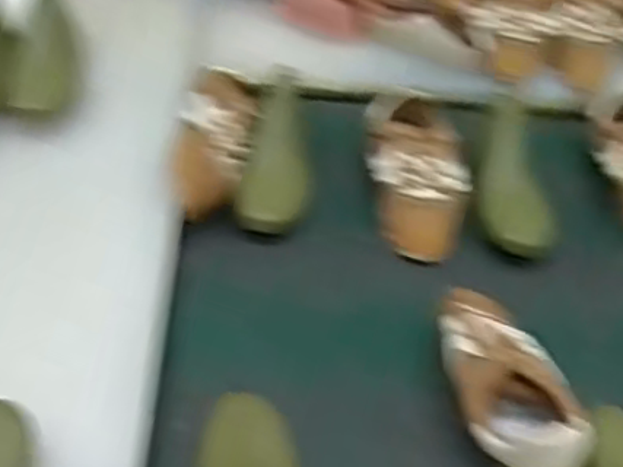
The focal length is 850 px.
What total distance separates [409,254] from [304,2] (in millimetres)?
497

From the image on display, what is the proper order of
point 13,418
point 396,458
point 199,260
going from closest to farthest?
point 13,418, point 396,458, point 199,260

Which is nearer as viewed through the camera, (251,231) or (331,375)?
(331,375)

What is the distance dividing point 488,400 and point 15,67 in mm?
667

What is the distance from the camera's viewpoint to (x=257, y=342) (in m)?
0.822

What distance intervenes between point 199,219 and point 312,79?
0.261 meters

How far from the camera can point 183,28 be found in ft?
3.976

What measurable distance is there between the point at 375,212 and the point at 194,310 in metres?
0.276

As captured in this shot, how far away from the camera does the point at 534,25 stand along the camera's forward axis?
1241 millimetres

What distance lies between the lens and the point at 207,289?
0.853m

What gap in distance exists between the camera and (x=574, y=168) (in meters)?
1.106

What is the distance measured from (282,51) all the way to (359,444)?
24.16 inches

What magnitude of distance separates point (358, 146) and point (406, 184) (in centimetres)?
11.2

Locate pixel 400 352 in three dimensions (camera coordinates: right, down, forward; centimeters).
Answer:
(8.8, 11.9, 84.2)

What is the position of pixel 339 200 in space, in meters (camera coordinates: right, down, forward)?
(0.032, -0.038, 1.010)

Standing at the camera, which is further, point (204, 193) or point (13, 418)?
point (204, 193)

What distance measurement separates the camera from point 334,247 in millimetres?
946

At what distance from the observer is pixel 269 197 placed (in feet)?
3.125

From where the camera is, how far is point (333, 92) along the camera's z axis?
107.9cm

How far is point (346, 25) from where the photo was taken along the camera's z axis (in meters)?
1.224

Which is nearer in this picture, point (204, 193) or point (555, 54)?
point (204, 193)

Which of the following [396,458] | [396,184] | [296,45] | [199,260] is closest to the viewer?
[396,458]

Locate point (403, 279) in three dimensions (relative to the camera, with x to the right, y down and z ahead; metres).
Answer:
(0.099, 0.050, 0.922)
